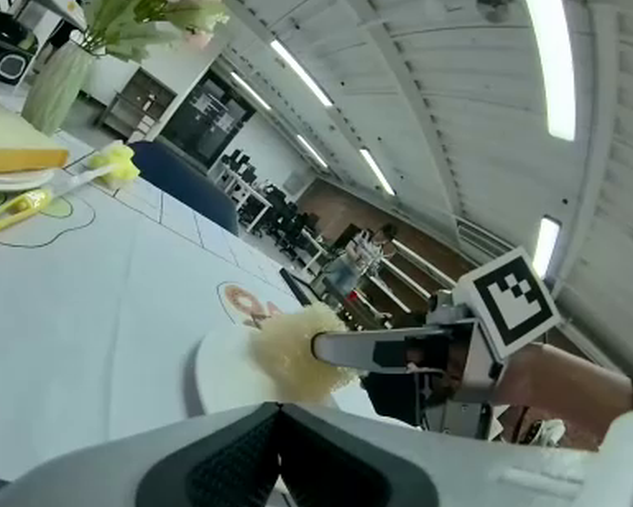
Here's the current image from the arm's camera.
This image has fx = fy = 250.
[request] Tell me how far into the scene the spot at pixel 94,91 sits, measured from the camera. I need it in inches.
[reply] around 109.5 in
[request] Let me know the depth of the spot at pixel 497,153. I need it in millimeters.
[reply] around 2451 mm
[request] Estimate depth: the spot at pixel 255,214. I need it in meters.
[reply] around 4.348 m
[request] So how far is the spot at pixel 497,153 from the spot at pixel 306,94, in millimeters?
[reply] around 2979 mm
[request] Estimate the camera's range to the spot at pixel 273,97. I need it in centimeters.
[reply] around 427.5 cm
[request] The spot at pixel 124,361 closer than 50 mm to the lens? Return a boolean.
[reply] false
